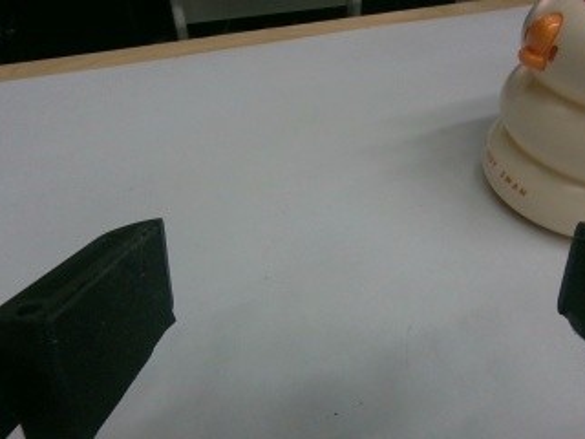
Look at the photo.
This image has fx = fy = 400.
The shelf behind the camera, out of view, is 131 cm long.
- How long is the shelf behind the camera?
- The shelf behind the camera is 131 cm long.
- what depth is the orange duck-bill detail @ (542, 42) at
- Approximately 155 millimetres.
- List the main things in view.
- Cream beaked figure, white tabletop, dark gripper fingers
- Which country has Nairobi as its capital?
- Kenya
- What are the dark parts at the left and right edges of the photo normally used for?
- Gripping and picking up objects
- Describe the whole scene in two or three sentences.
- A white surface with a wooden edge fills most of the view, and the area behind it is dark. A rounded cream object with an orange beak stands at the upper right, partly cut off by the frame. Dark gripper fingers show at the left and right edges.
- Is the surface at (331, 52) out past 200 millimetres from the camera? (Y/N)
- Y
